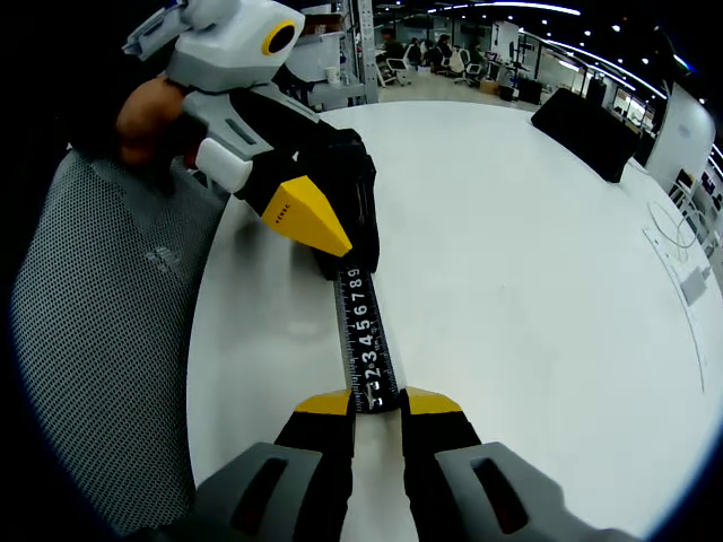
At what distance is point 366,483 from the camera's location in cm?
9.3

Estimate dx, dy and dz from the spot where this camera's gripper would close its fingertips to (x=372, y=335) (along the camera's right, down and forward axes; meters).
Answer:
(-0.003, -0.029, 0.005)

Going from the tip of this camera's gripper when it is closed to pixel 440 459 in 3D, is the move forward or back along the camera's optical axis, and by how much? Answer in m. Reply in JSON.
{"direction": "back", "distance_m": 0.074}

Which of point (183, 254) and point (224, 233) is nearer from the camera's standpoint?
point (183, 254)

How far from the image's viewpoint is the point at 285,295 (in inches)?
6.49

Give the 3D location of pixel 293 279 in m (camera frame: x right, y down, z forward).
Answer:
(-0.058, 0.002, 0.172)

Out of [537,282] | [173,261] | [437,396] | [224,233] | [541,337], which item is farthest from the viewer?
[224,233]

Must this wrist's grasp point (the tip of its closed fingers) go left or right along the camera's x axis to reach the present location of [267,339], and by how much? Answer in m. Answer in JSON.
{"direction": "left", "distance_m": 0.073}

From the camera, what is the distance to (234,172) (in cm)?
9.6

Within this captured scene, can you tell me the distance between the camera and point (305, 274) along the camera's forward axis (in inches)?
6.83

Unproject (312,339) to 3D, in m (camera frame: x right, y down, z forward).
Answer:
(-0.037, 0.039, 0.145)

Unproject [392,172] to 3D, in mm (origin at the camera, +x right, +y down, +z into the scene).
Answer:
(23, -113, 240)

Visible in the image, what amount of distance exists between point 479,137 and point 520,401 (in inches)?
13.72

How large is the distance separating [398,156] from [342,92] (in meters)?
0.743

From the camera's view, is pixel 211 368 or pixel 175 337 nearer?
pixel 211 368

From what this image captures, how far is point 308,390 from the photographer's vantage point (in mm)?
127

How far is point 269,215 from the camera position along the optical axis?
11.3 centimetres

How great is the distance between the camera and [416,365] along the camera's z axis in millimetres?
130

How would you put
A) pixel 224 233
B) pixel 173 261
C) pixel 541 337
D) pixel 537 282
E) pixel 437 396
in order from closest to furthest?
pixel 437 396 < pixel 541 337 < pixel 537 282 < pixel 173 261 < pixel 224 233

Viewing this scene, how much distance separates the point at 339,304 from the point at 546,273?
0.529ft

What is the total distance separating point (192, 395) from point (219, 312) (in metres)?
0.071

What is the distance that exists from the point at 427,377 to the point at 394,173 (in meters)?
0.203

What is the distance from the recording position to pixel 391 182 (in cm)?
22.9

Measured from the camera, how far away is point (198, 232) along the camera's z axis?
21.0cm

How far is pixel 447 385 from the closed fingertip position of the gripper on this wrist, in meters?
0.040

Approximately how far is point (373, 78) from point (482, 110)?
55.9 centimetres

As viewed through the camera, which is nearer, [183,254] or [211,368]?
[211,368]
